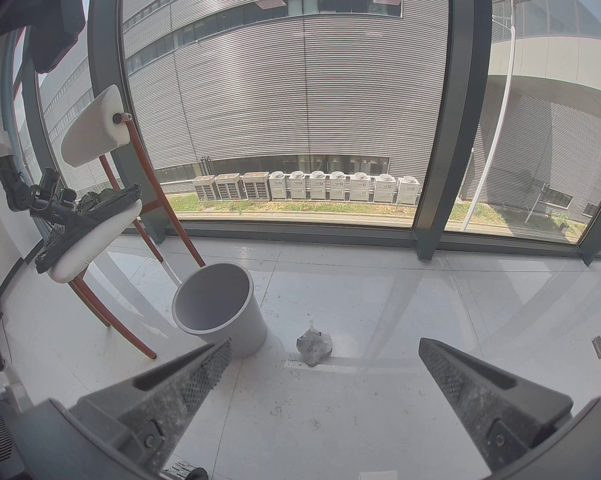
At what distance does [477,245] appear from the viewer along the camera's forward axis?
77.6 cm

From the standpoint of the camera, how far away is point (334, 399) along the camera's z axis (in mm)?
445

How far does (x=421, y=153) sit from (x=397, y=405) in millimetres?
890

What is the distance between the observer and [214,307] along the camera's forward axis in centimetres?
62.0

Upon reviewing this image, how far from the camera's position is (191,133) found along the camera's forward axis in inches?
32.66

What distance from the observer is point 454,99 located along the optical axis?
17.78 inches

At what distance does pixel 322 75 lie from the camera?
59.6 cm

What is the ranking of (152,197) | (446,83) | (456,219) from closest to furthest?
1. (446,83)
2. (456,219)
3. (152,197)

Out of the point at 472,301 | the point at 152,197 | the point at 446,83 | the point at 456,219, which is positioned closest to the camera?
the point at 446,83

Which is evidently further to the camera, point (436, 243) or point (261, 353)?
point (436, 243)

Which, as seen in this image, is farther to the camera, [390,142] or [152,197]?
[152,197]

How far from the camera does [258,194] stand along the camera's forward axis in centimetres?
97.0

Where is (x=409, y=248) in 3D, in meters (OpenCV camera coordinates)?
(0.527, 0.039, 0.873)

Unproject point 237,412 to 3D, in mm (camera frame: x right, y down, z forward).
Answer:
(-193, 478, 438)

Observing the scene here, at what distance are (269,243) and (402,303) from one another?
67.2 centimetres

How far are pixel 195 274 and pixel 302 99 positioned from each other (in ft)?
2.331

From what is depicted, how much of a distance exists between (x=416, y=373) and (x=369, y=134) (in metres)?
0.853

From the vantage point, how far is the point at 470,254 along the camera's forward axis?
2.597 feet

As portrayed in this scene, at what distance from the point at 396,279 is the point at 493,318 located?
0.436 m

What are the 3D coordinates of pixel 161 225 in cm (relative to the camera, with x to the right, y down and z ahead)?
(-85.6, -9.2, 110.0)

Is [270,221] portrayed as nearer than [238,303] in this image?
No

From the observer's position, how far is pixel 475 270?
70.8 centimetres

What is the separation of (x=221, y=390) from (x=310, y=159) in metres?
0.895
